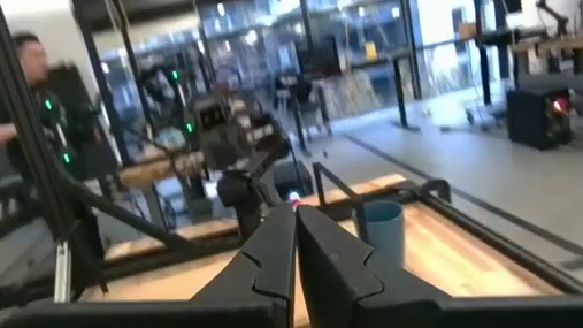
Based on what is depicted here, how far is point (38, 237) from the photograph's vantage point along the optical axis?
89.9cm

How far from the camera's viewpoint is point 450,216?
72.4cm

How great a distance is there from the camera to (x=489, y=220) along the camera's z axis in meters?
2.364

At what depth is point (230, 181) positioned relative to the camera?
0.740 metres

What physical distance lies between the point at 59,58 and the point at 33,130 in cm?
374.3

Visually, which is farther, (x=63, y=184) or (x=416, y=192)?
(x=416, y=192)

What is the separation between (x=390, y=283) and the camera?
0.213 feet

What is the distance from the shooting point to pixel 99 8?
326.6cm

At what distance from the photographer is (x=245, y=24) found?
395.2 cm

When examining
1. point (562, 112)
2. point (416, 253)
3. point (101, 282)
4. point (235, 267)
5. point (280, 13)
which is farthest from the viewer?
point (280, 13)

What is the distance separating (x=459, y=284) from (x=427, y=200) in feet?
0.903

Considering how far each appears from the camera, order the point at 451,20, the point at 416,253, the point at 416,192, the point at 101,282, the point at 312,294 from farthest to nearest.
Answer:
the point at 451,20, the point at 416,192, the point at 101,282, the point at 416,253, the point at 312,294

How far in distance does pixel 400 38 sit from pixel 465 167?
1.847 meters

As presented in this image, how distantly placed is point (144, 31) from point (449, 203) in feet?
12.531

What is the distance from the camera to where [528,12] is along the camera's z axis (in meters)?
3.822

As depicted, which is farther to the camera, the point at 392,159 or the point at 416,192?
the point at 392,159

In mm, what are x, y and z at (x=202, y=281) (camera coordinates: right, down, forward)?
(-143, 188, 594)

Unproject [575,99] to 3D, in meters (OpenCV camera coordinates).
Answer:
(2.546, -0.580, 3.484)

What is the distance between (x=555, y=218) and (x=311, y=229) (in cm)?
262.4

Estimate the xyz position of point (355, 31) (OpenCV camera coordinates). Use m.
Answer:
(0.715, -1.484, 4.206)

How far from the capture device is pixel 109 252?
0.859 m

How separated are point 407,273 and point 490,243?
634 millimetres

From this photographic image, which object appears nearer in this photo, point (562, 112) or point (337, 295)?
point (337, 295)
